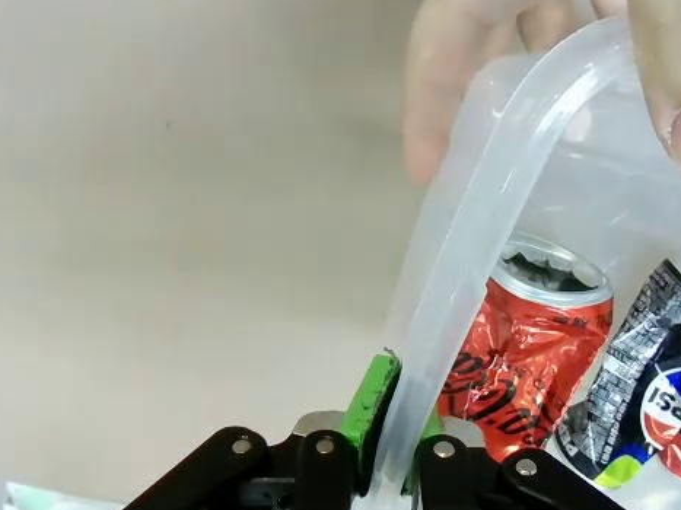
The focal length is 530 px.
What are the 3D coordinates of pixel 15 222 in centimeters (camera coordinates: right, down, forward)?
(-21.9, -2.2, 31.0)

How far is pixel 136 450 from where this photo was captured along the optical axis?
395 millimetres

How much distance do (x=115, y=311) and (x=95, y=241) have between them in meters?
0.052

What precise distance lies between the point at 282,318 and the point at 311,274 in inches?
1.50

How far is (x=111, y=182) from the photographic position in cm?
30.7

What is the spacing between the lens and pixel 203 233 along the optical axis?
12.85 inches

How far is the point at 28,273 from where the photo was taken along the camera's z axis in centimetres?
32.5

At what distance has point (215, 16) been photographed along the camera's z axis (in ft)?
0.901

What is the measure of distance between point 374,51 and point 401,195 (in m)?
0.091

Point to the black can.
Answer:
[636,354]

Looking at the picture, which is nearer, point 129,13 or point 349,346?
point 129,13

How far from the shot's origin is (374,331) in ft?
1.202

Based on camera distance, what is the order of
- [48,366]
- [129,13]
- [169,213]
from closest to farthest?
[129,13] < [169,213] < [48,366]

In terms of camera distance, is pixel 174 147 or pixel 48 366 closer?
pixel 174 147

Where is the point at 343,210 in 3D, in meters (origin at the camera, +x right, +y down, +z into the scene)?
(0.002, -0.028, 0.328)

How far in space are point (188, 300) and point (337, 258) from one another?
0.104 metres

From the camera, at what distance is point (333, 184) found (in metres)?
0.321

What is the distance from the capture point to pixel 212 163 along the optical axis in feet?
1.013
